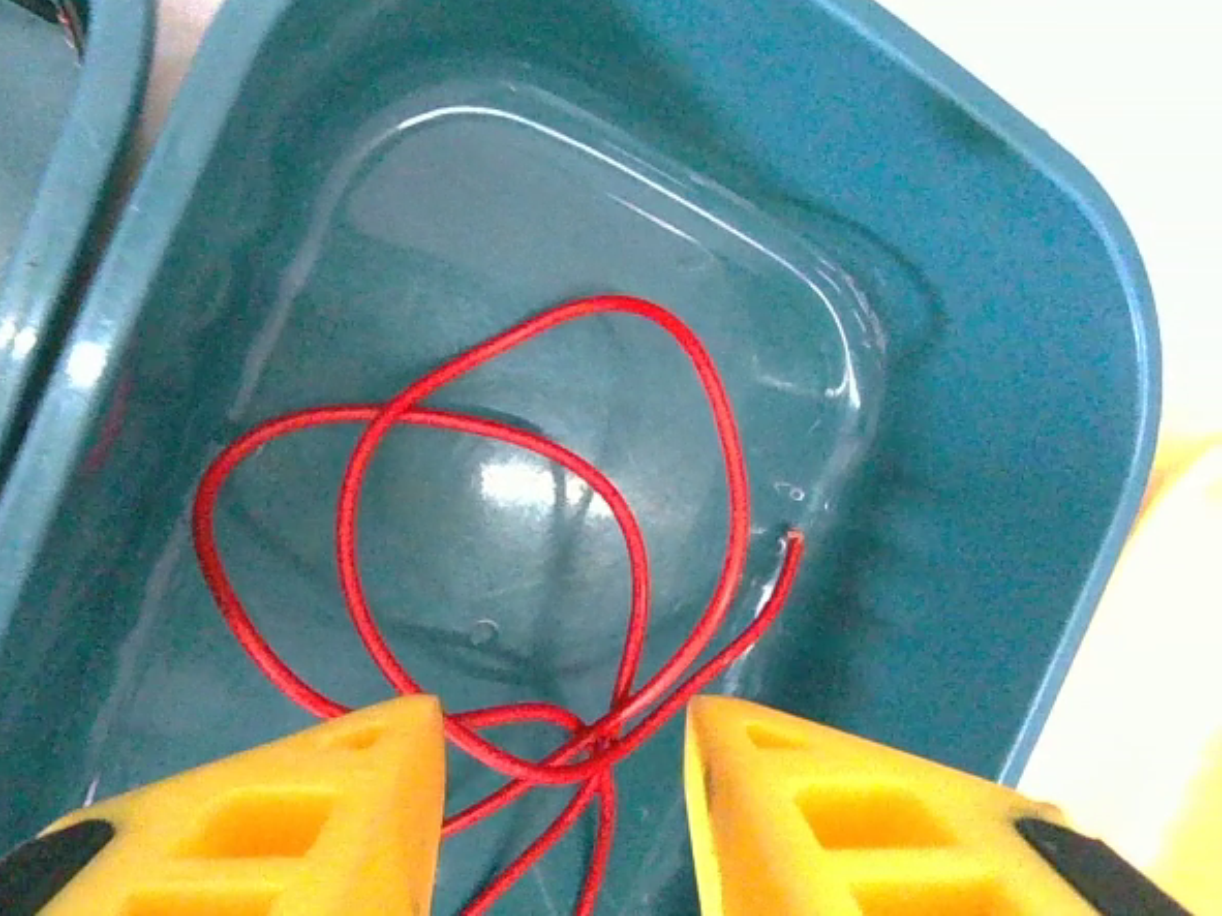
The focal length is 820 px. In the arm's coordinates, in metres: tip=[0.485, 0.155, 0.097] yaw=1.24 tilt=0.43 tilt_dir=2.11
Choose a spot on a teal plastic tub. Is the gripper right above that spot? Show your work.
Teal plastic tub: pixel (439, 131)
Where the gripper would land: (452, 548)
Gap right in the picture ≈ -0.001 m
Gap up in the picture ≈ 0.084 m
Picture right, in the arm's axes = (cos(yaw), sin(yaw)) = (cos(1.24), sin(1.24)) = (0.325, 0.946)
Picture up, in the arm's axes = (-sin(yaw), cos(yaw)) = (-0.946, 0.325)
Move = gap right × picture right + gap up × picture up = -0.001 × (0.325, 0.946) + 0.084 × (-0.946, 0.325) = (-0.080, 0.026) m
New position = tip + move = (0.485, 0.155) + (-0.080, 0.026) = (0.405, 0.181) m
Distance to move = √((-0.080)² + 0.026²) = 0.084 m
Lined up (within 0.02 m)? 0.084 ≥ 0.02, so no
